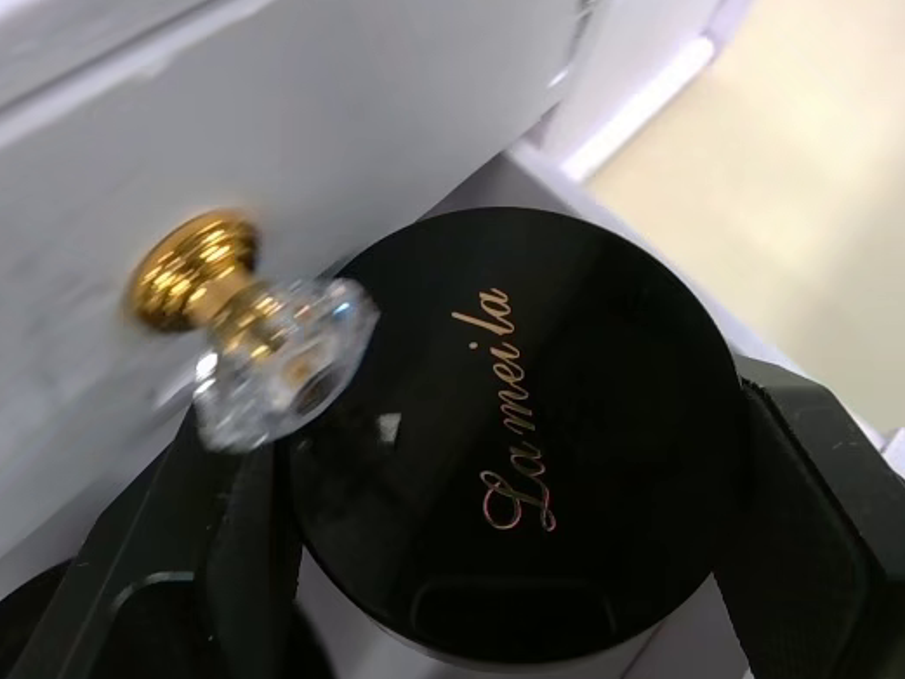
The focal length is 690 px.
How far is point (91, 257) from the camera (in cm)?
5.7
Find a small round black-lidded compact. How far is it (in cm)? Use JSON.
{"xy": [520, 481], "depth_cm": 7.2}
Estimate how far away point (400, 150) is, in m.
0.08
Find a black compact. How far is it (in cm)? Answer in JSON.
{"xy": [551, 450], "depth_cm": 7.4}
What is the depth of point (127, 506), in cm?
6.3
